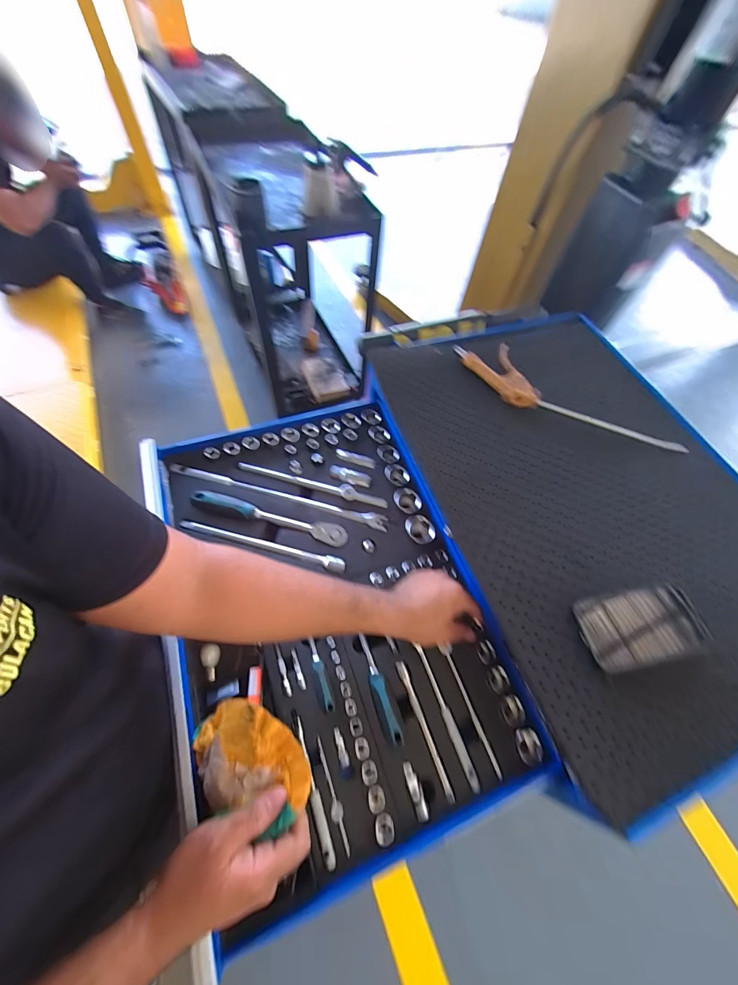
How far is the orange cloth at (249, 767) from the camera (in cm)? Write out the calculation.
Endpoints: (198, 729), (303, 811)
Real size: about 13.6 cm
Size in the image = sqrt((303 - 198)^2 + (811 - 729)^2) = 133 px
Focal length: about 350 px
Depth = focal length * real size / size in the image = 350 * 13.6 / 133 = 35.8 cm
